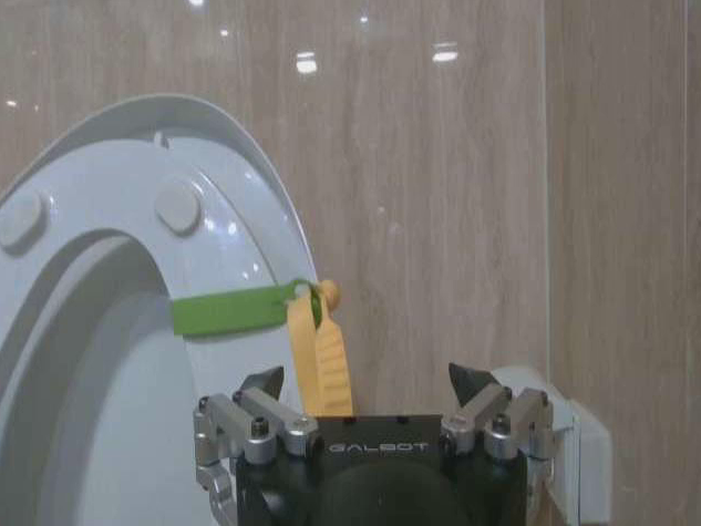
Are the camera and the spot at (132,114) separated by more than 200 mm? (yes/no)
=> yes
how far is it the spot at (115,301) to the spot at (38,116)
=> approx. 473 mm
What distance separates the spot at (379,282) from the spot at (414,207)?
=> approx. 106 mm
Which is nearer to the camera, would you say: the spot at (379,282) or the spot at (198,126)?
=> the spot at (198,126)
I'd like the distance from the camera to the spot at (115,301).
=> approx. 331 mm
Give the depth of the spot at (414,207) relative to the camera.
=> approx. 575 mm
How far from the camera would you say the spot at (630,251) is?
=> approx. 421 mm
